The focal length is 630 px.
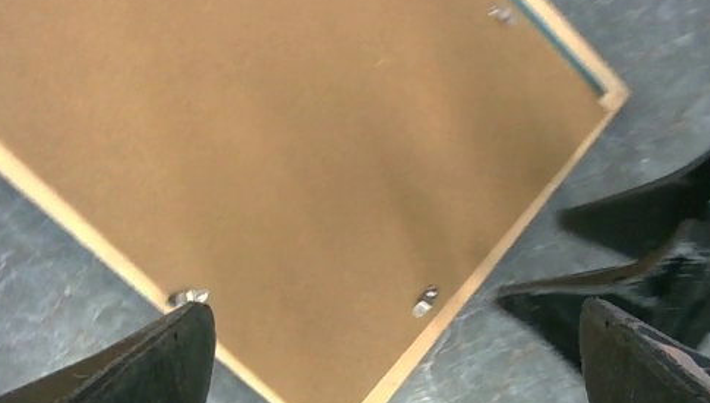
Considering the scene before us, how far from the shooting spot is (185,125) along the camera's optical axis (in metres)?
0.389

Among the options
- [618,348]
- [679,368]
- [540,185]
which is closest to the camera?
[679,368]

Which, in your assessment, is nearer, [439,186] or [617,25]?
[439,186]

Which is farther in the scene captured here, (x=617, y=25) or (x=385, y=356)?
(x=617, y=25)

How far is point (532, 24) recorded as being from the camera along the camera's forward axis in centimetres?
45.9

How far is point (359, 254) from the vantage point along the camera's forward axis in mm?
400

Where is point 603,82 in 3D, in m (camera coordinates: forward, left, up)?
(0.464, -0.186, 0.088)

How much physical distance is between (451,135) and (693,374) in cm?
34.3

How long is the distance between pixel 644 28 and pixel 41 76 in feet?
1.431

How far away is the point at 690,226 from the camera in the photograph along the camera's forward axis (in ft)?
0.827

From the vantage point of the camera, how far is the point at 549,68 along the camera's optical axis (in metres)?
0.455

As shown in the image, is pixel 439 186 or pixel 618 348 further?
pixel 439 186

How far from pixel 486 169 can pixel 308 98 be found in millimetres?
128

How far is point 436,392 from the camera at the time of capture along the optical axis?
420 mm

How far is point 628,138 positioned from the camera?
48.3 cm

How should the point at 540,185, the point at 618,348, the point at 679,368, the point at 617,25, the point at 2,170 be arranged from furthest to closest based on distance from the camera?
the point at 617,25 → the point at 540,185 → the point at 2,170 → the point at 618,348 → the point at 679,368

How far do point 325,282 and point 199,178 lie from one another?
9.8 centimetres

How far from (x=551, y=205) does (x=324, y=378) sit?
0.686 ft

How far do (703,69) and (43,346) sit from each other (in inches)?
20.70

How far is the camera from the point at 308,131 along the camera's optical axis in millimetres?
406

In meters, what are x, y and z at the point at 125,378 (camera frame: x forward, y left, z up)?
(0.103, 0.037, -0.029)

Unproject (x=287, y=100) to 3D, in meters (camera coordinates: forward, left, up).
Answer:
(0.407, 0.041, 0.063)

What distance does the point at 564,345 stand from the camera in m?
0.314
